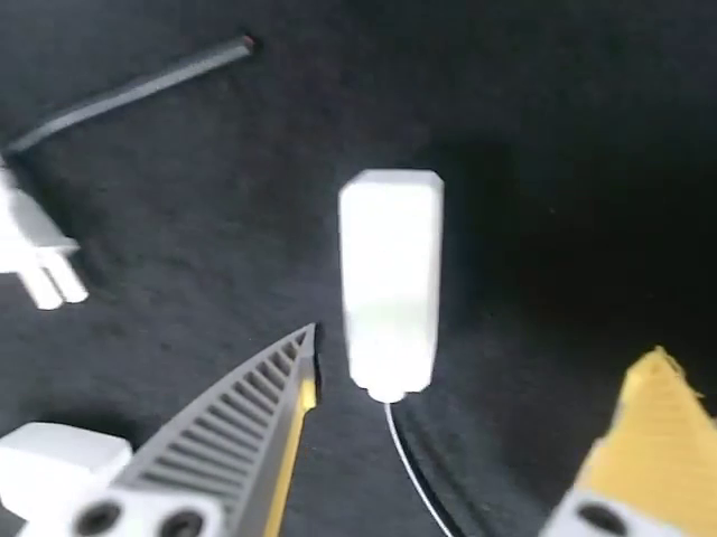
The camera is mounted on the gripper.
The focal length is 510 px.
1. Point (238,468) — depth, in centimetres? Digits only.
8.4
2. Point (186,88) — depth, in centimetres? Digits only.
14.6
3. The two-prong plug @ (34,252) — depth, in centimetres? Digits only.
15.5
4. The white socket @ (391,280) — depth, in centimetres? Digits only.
11.3
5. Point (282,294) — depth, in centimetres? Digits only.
15.3
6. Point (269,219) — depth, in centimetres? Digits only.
14.9
